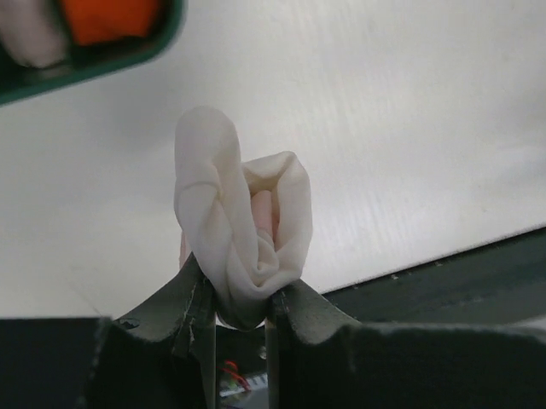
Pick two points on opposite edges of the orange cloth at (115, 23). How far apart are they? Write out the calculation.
Physical span ≈ 4.2 cm
Edge pixels: (67, 23), (154, 23)
Span in the image = 154 − 67 = 87 px
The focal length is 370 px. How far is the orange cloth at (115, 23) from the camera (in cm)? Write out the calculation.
Distance from the camera = focal length × physical span / span in the image = 370 × 4.2 / 87 = 17.9 cm
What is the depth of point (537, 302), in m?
0.403
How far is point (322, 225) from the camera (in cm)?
33.9
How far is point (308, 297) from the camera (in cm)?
9.1
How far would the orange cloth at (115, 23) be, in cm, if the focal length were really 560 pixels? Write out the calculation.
Distance from the camera = focal length × physical span / span in the image = 560 × 4.2 / 87 = 27.0 cm
